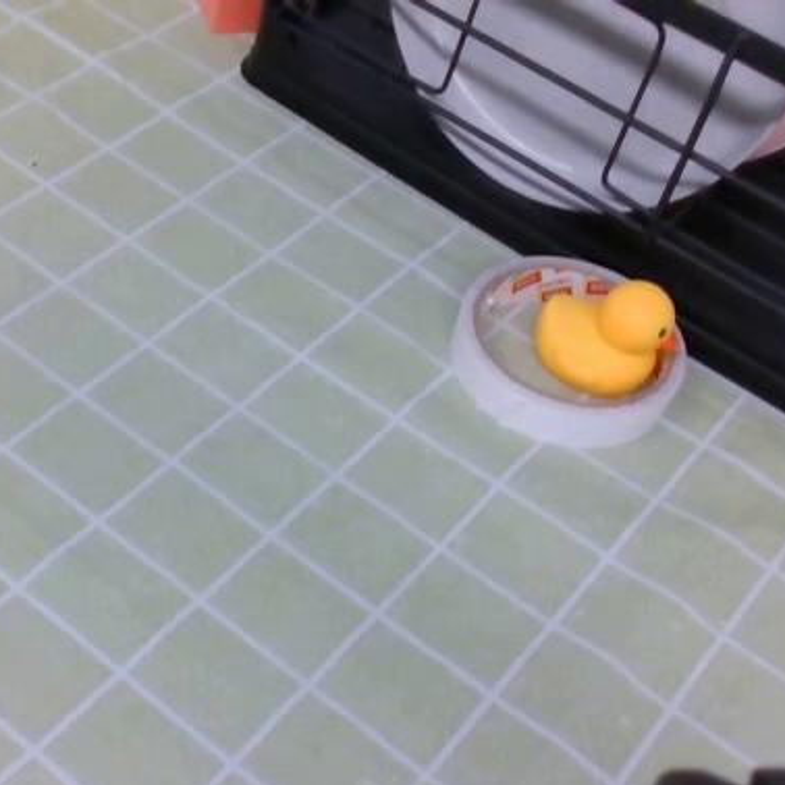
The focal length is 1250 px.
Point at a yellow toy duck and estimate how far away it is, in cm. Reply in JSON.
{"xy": [601, 343], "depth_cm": 50.9}
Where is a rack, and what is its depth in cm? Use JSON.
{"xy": [779, 264], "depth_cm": 54.6}
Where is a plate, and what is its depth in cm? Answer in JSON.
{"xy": [590, 42], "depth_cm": 52.9}
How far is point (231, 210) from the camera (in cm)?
55.5
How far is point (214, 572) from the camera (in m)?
0.444
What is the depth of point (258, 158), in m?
0.578
